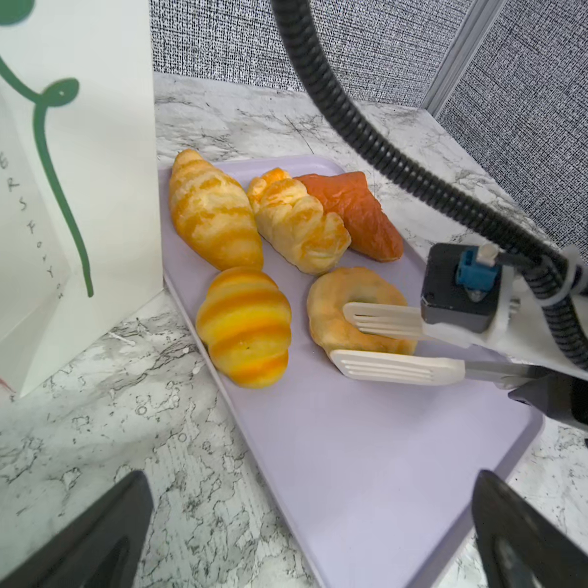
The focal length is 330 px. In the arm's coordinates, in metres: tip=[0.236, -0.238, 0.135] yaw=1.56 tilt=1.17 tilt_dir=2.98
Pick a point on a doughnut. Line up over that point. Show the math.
Doughnut: pixel (324, 314)
Spot straight below the gripper: (230, 538)
Error right in the image ~ 0.052 m
Error up in the image ~ 0.141 m
Image right, in the arm's axes = (cos(yaw), sin(yaw)) = (cos(1.56), sin(1.56)) = (0.011, 1.000)
Image up, in the arm's axes = (-sin(yaw), cos(yaw)) = (-1.000, 0.011)
Move = error right * image right + error up * image up = 0.052 * (0.011, 1.000) + 0.141 * (-1.000, 0.011) = (-0.140, 0.054) m
Goal = tip + move = (0.236, -0.238) + (-0.140, 0.054) = (0.096, -0.184) m
Length of the move = sqrt((-0.140)**2 + 0.054**2) = 0.150 m
Lined up before the move (within 0.02 m)? 0.150 >= 0.02, so no
